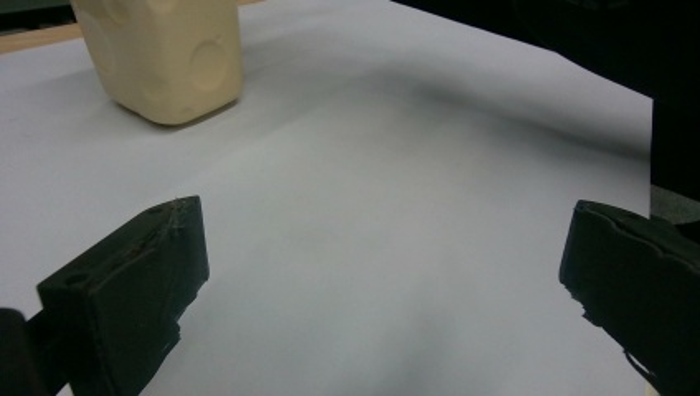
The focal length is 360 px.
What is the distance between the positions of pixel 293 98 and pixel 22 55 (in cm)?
23.6

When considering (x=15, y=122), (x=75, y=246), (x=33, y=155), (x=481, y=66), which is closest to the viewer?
(x=75, y=246)

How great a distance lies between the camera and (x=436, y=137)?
0.295 metres

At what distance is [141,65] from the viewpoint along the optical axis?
0.727 ft

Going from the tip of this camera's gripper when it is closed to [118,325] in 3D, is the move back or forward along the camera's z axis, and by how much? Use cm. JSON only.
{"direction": "back", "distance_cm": 5.5}

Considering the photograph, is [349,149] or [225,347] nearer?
[225,347]

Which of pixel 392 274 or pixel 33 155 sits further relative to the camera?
pixel 33 155

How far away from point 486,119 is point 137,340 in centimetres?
32.6

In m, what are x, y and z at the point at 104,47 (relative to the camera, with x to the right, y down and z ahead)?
(-0.158, -0.098, 0.229)

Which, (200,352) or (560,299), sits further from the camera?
(560,299)

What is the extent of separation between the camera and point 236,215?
206 mm

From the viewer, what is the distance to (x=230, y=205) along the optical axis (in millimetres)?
211

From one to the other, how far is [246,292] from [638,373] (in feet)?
0.617

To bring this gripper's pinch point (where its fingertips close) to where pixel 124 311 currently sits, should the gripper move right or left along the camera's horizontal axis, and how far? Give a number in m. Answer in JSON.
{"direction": "left", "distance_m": 0.048}

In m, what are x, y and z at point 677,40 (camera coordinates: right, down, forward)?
(0.215, -0.104, 0.234)

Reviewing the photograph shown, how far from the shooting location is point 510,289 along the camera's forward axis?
193 mm

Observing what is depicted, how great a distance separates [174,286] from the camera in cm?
7.3

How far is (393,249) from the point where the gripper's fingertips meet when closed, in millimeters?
92

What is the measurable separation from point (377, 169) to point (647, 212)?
20.2 cm

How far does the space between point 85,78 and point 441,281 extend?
12.63 inches

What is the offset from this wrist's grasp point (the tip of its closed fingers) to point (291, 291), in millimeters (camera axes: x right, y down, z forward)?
(-38, 38, 62)

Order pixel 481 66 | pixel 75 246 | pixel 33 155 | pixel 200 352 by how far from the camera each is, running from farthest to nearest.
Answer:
1. pixel 481 66
2. pixel 33 155
3. pixel 75 246
4. pixel 200 352

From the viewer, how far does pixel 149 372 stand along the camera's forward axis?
0.066 m

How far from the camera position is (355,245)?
0.660 feet

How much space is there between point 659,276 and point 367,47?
408 mm

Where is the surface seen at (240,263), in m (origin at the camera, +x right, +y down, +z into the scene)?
(-0.056, 0.033, 0.183)

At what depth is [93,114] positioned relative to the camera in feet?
0.848
